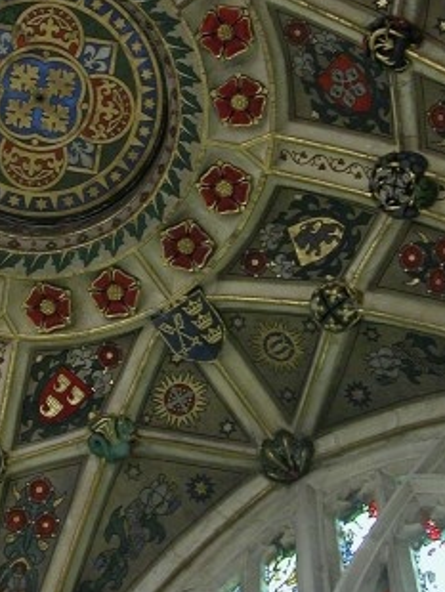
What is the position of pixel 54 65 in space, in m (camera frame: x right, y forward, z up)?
(-1.26, 11.37, 1.73)

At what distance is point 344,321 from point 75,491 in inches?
97.5

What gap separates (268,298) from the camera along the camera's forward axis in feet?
36.8

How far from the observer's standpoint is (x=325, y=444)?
1126 cm

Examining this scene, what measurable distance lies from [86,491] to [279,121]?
3160 mm

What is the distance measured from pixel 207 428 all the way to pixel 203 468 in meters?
0.31

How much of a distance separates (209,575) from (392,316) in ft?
7.72

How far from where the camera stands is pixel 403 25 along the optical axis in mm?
9981

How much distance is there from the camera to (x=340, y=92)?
34.6ft

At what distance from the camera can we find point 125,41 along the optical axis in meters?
11.2

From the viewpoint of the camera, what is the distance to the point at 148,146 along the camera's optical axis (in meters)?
11.4

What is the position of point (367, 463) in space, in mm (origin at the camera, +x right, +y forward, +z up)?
(1028, 10894, -1184)

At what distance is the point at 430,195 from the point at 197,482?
294 centimetres

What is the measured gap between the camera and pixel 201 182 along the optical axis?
11.2 metres

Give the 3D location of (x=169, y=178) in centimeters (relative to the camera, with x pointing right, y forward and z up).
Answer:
(-40, 1128, 87)

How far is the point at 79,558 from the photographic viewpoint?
37.7 ft

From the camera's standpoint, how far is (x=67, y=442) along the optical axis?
38.2 feet

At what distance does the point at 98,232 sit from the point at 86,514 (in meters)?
2.14
